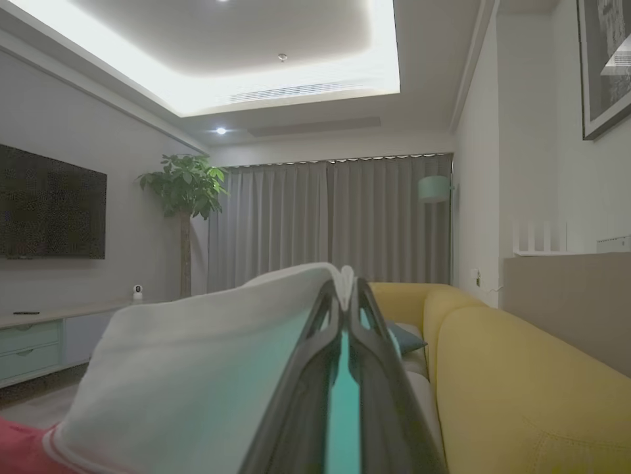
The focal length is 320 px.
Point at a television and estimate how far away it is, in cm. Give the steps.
Location: (14, 198)
Endpoints: (13, 259), (14, 147)
Size in the image = √((14 - 13)² + (259 - 147)²) = 112 px
Actual size ≈ 73.3 cm
Distance from the camera = focal length × actual size / size in the image = 320 × 73.3 / 112 = 209.4 cm
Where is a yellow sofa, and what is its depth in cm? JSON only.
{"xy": [545, 382], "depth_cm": 50.6}
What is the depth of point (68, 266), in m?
2.460
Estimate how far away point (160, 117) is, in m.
3.359
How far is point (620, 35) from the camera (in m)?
1.009
